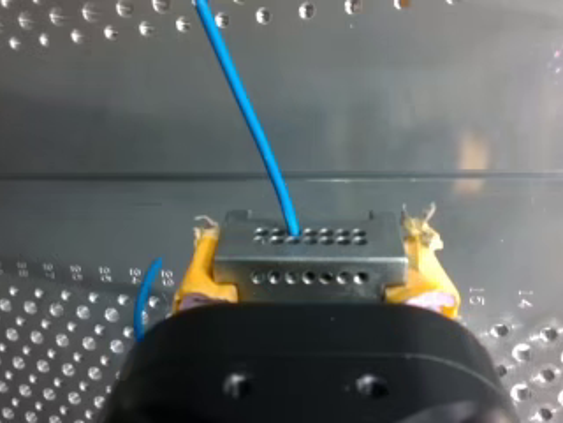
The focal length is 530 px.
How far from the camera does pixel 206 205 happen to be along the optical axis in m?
0.268

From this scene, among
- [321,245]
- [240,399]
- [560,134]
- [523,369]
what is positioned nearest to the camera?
[240,399]

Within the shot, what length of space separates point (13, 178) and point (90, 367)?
12.0cm

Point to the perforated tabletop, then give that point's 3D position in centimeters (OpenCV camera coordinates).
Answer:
[27, 353], at (-16.1, 9.0, 34.4)

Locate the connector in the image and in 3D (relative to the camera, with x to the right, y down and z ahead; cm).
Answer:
[307, 256], at (0.6, 1.0, 11.7)

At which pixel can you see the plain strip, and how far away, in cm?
[507, 133], 20.9 cm

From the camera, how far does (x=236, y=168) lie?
0.257 meters

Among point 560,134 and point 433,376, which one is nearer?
point 433,376

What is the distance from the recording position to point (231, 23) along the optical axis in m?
0.239

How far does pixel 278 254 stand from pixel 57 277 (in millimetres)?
240

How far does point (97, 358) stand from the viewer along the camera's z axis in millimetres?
323

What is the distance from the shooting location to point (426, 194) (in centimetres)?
22.7

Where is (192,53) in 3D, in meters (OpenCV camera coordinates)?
(-0.041, -0.073, 0.249)

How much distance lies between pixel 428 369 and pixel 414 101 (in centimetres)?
16.3

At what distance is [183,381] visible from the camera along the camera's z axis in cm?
7.5

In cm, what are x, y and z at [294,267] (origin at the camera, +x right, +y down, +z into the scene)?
(0.3, 1.2, 11.7)

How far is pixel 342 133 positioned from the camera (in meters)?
0.233

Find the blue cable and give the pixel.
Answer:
(245, 115)

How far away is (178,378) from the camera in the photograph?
0.076 m

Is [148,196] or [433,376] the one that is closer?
[433,376]

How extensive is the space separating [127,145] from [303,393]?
0.744 ft
